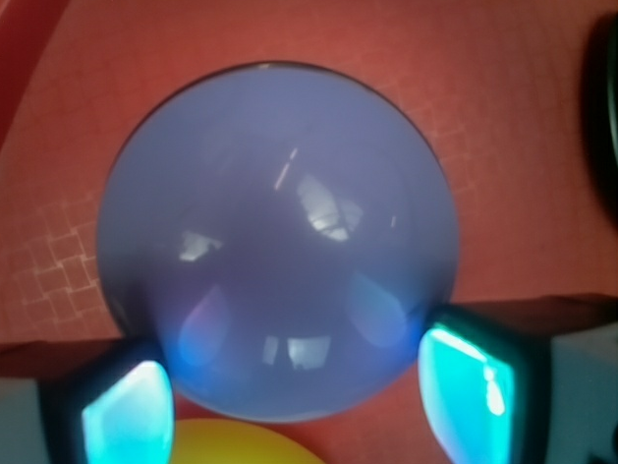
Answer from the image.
Can you tell how far the surface at 343,439 is from the camera? In millimetres, please.
98
What's the z-distance of the surface at 584,271 from the camera? In millimetres, please.
97
Looking at this photo, what's the depth of the surface at 36,182? In millimetres, please.
81
Range to the surface at 477,273? In millimetres, please.
94
What's the range from the camera to the surface at 410,80? In millimetres, please.
86
i need the depth for the surface at 10,163
In millimetres, please.
80
